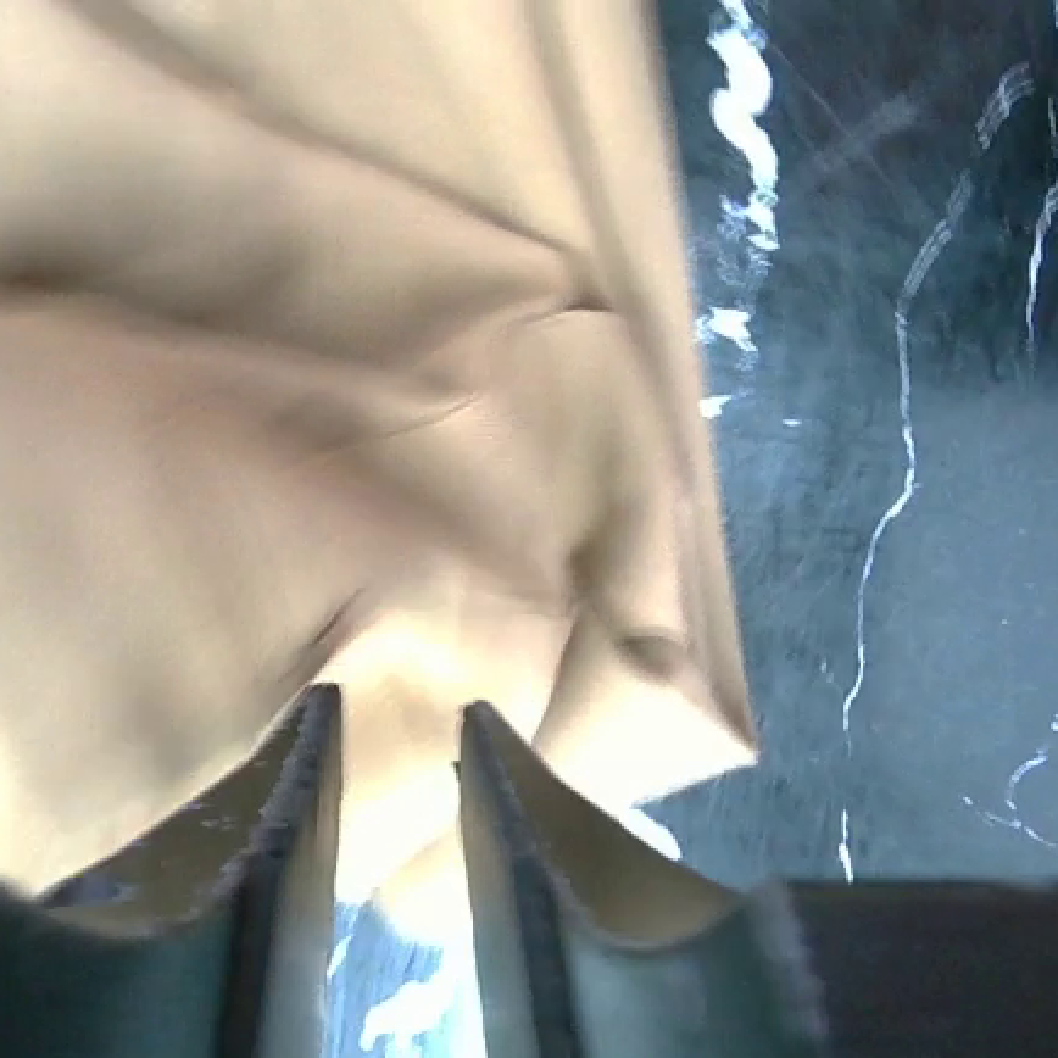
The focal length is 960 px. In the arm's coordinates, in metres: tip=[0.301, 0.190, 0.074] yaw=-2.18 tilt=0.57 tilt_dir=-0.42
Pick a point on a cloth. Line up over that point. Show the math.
Cloth: pixel (223, 366)
Spot straight below the gripper: (406, 675)
Gap right in the image ~ -0.034 m
Gap up in the image ~ 0.051 m
Image right, in the arm's axes = (cos(yaw), sin(yaw)) = (cos(-2.18), sin(-2.18)) = (-0.572, -0.820)
Image up, in the arm's axes = (-sin(yaw), cos(yaw)) = (0.820, -0.572)
Move = gap right * image right + gap up * image up = -0.034 * (-0.572, -0.820) + 0.051 * (0.820, -0.572) = (0.061, -0.001) m
Goal = tip + move = (0.301, 0.190) + (0.061, -0.001) = (0.362, 0.189) m
Length of the move = sqrt(0.061**2 + (-0.001)**2) = 0.061 m
Lined up already (within 0.02 m)? 0.061 >= 0.02, so no
